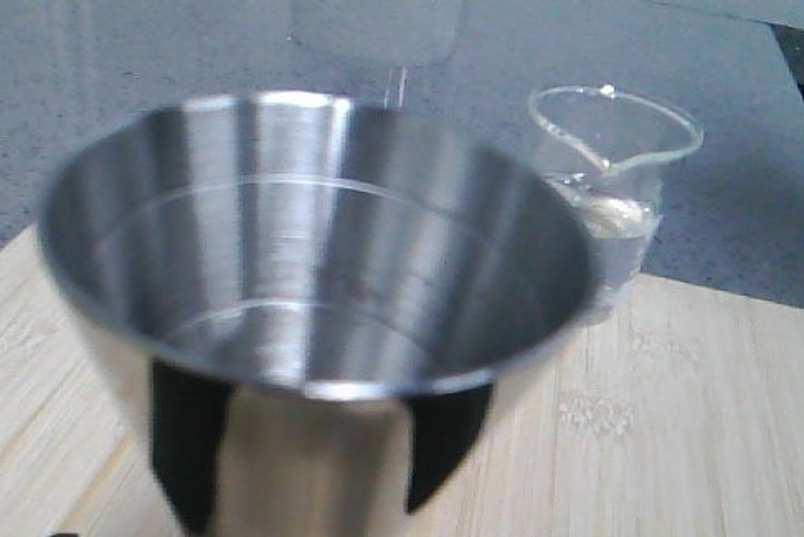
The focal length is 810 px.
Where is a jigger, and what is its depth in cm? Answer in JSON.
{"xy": [307, 280], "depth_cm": 9.3}
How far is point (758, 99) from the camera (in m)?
0.496
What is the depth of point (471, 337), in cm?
8.4
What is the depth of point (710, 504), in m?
0.206
